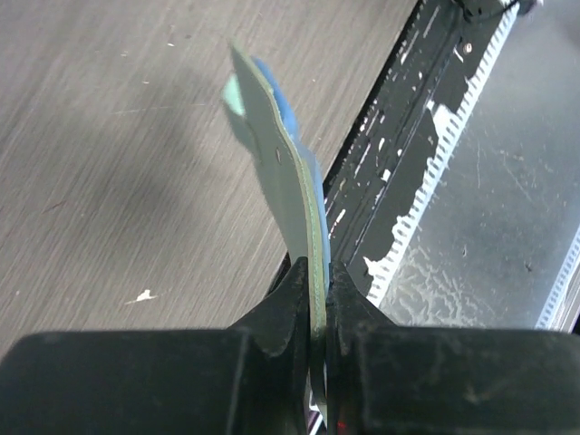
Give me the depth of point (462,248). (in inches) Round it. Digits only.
19
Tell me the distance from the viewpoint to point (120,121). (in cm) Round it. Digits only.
30
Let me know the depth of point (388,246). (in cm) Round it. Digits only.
43
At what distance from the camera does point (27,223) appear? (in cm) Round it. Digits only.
28
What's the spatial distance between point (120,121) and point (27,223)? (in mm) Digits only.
95
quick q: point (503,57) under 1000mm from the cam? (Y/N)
Y
